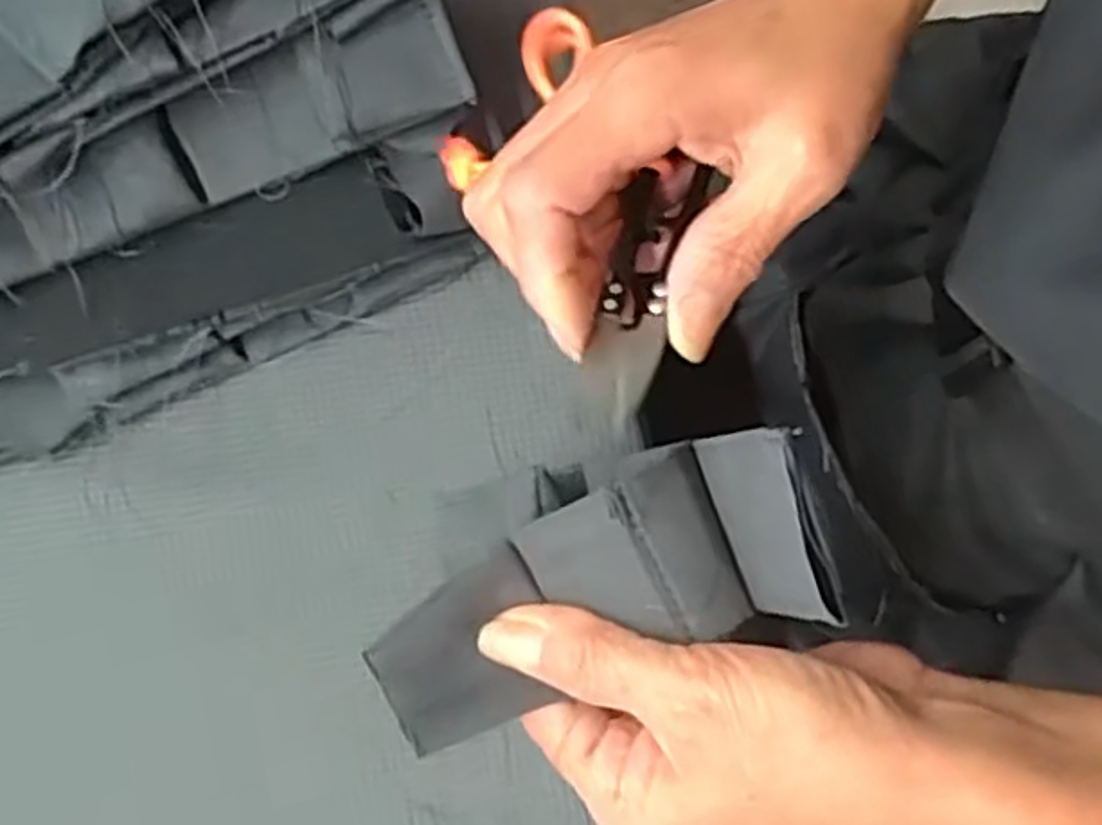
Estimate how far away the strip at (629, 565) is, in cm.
25.8
